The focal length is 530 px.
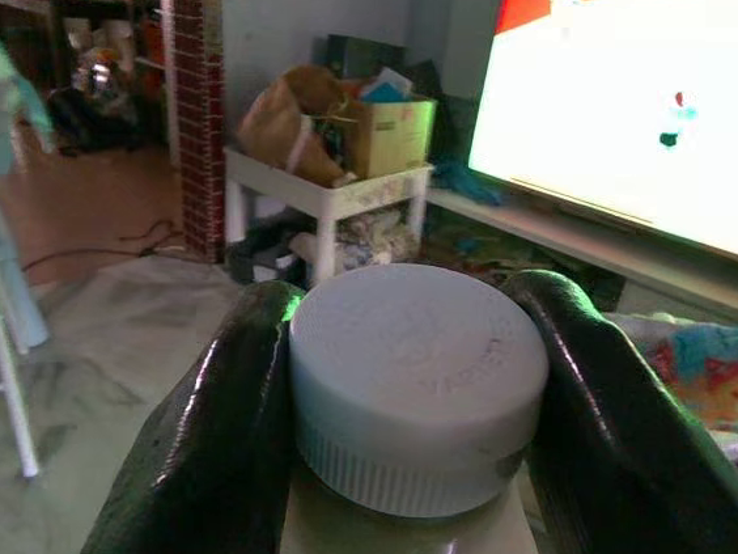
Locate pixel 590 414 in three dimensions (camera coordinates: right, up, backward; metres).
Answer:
(0.025, -0.016, -0.061)

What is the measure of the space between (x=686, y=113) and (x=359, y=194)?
84.5 centimetres

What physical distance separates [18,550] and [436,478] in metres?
1.053

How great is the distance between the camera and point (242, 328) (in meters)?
0.072

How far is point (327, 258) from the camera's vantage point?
4.631 feet

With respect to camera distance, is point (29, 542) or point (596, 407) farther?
point (29, 542)

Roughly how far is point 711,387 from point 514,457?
114.3 centimetres

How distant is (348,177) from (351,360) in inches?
50.67

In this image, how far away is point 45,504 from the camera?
909 mm

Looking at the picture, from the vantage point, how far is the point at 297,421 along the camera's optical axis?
0.235ft

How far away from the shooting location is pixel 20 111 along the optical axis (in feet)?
2.583

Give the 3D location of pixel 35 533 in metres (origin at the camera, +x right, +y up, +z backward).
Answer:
(-0.549, -0.423, -0.868)

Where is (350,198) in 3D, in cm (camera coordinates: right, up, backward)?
(-5.0, 20.3, -137.3)

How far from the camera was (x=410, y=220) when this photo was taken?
1651mm

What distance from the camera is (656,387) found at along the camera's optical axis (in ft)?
0.202

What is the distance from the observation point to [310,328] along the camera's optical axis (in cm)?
7.5

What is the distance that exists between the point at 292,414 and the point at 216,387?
0.047ft

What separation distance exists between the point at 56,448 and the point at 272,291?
1.137m

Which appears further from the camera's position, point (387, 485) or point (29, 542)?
point (29, 542)

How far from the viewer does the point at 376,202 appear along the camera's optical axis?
4.814 feet
